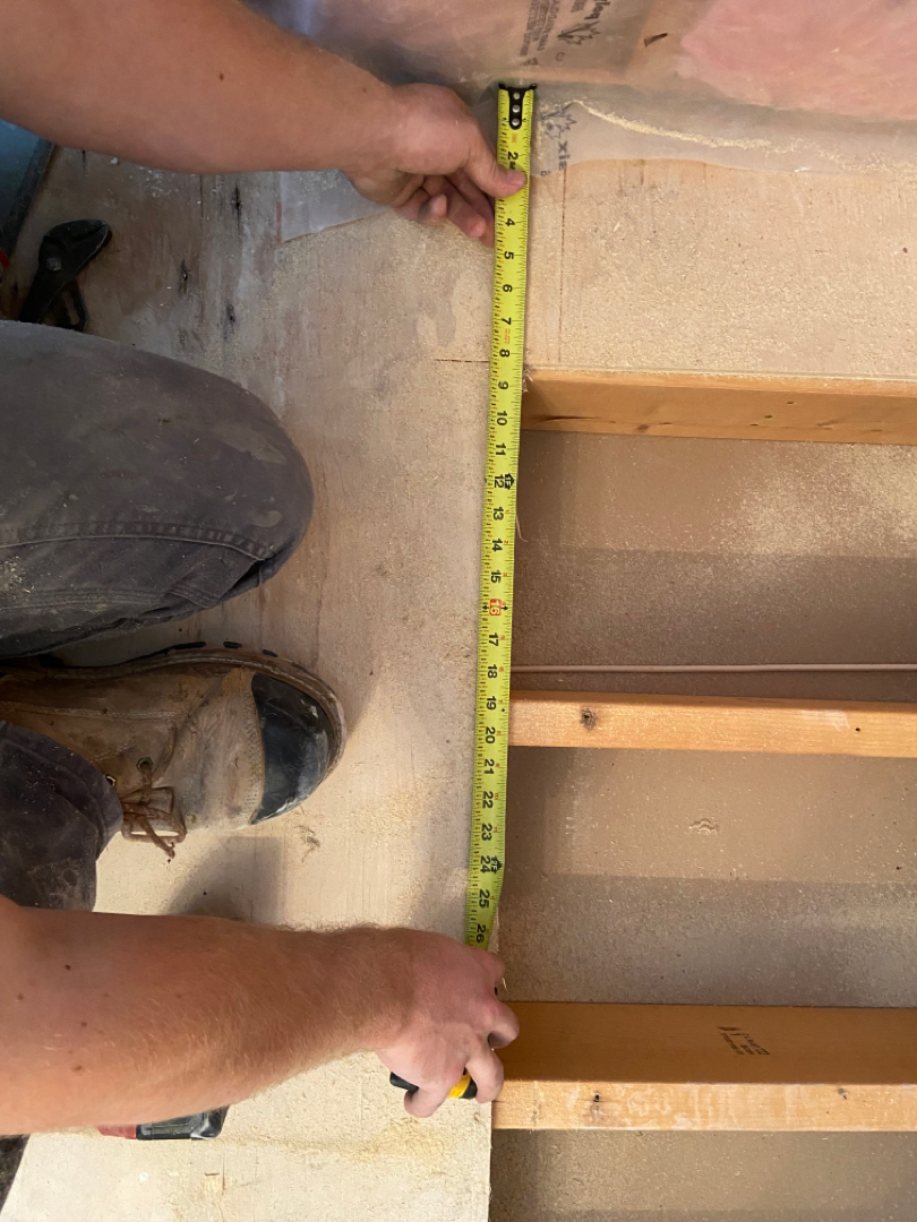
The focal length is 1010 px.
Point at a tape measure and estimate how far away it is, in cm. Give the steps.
Pixel: (499, 539)
Edges: (470, 1096), (521, 92)
Apparent size = √((521 − 470)² + (1096 − 92)²) = 1005 px
Physical size ≈ 78.5 cm
Depth = focal length × physical size ÷ apparent size = 1010 × 78.5 ÷ 1005 = 78.9 cm
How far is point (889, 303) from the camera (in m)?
0.797
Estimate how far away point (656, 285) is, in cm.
79.1
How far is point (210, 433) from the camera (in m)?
0.641
